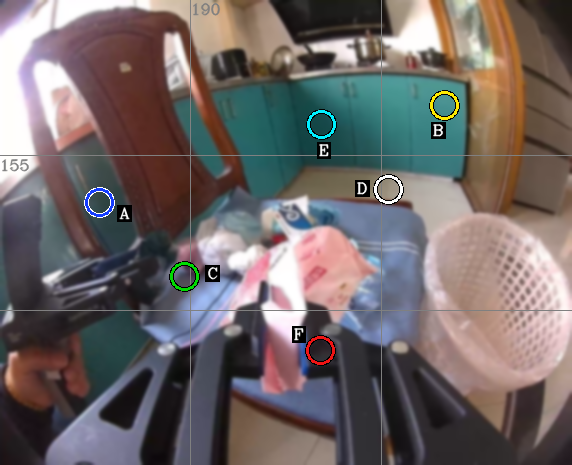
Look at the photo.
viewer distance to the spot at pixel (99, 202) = 47.3 cm
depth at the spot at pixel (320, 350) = 6.8 cm
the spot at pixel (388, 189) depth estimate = 130.8 cm
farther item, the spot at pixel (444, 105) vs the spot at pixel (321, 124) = the spot at pixel (321, 124)
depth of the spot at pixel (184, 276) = 36.8 cm
